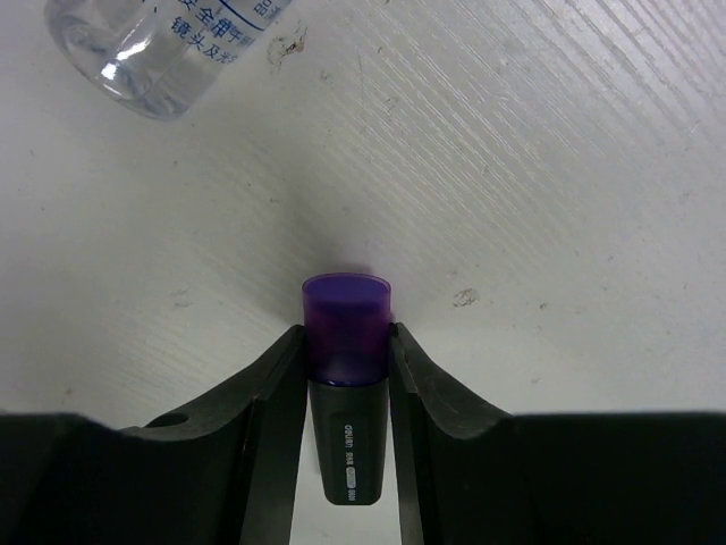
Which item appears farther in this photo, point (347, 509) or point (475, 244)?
point (347, 509)

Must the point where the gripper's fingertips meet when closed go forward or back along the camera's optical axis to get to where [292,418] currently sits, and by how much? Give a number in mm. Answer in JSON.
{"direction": "back", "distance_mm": 51}

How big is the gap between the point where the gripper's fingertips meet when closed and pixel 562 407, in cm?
8.9

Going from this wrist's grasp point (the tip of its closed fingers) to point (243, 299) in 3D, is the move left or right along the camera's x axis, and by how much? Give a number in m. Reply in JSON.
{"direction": "left", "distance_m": 0.035}

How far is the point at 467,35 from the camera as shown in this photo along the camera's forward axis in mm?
107

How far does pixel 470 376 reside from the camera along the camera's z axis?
0.537 feet

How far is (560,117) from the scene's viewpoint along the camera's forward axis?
116 millimetres

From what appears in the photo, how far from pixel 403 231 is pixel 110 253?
0.09 meters

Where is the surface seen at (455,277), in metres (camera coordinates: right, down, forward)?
(0.029, 0.001, 0.142)

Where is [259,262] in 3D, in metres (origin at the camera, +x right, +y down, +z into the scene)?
(-0.033, -0.004, 0.141)

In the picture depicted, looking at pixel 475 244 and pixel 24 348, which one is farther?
pixel 24 348

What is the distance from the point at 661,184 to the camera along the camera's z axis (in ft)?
0.41

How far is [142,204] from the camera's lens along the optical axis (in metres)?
0.13

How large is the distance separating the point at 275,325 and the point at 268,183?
0.05m

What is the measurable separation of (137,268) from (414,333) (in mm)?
93

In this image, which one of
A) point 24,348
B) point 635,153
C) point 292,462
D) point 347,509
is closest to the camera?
point 292,462

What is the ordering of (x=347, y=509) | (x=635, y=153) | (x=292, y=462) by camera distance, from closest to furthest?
(x=292, y=462), (x=635, y=153), (x=347, y=509)

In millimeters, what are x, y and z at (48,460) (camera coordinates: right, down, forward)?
(-23, 13, 32)

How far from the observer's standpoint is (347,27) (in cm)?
10.6

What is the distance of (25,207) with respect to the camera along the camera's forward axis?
13.2 centimetres

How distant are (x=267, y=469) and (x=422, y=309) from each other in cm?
8.2

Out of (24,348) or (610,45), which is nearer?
(610,45)

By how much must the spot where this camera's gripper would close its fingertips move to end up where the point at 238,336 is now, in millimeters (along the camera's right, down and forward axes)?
(-39, 2, 7)

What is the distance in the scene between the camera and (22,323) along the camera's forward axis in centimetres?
15.5

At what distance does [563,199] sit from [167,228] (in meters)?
0.12

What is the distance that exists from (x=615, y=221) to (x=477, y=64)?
62mm

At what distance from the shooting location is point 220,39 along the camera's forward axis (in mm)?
102
